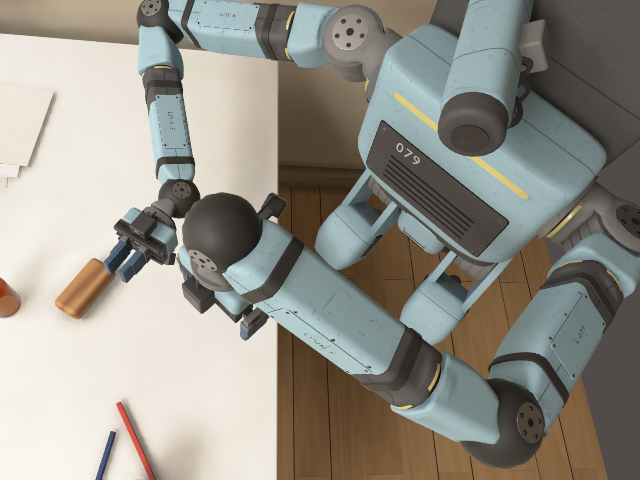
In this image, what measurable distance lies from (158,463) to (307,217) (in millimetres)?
1425

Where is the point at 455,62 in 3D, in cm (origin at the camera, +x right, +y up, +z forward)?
(18.5, 24.2, 72.5)

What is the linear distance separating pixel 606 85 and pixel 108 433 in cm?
108.8

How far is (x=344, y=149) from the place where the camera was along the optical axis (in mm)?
2251

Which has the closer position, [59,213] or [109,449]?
[109,449]

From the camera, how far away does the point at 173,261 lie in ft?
3.420

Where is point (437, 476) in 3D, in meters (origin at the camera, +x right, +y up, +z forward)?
(0.423, -0.850, 1.912)

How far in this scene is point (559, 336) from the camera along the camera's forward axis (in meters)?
0.677

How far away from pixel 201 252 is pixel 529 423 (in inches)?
16.16

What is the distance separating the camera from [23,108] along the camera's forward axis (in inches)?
53.66

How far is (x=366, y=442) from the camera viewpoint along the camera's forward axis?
1931mm

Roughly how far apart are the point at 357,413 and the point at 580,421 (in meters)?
0.890

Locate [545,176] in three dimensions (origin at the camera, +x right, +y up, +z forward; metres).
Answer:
(0.339, 0.095, 0.800)

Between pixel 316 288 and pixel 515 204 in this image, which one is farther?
pixel 515 204

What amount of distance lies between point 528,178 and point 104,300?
2.955ft

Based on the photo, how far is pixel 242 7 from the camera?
1.029 metres

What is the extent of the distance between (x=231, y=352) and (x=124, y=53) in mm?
923

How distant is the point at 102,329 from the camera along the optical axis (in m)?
1.143

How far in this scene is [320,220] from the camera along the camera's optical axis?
2336 mm

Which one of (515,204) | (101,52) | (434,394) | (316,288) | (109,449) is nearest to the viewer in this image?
(316,288)

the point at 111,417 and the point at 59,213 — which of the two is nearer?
the point at 111,417

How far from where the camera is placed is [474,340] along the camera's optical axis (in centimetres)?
217.7

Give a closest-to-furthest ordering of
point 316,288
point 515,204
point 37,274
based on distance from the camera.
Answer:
point 316,288 < point 515,204 < point 37,274
